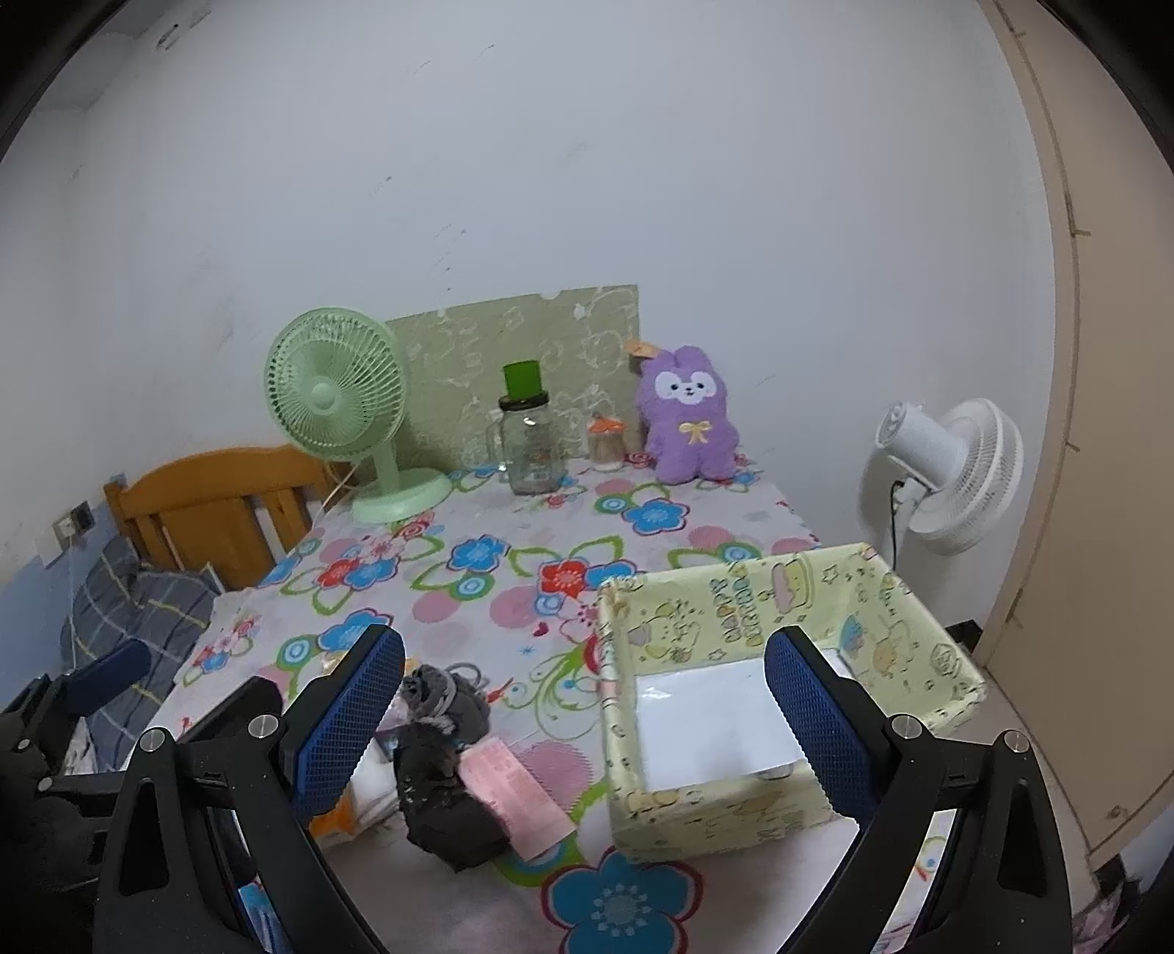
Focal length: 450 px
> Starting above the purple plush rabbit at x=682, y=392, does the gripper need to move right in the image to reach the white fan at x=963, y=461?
Yes
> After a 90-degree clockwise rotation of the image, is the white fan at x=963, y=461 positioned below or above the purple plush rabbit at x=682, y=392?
Below
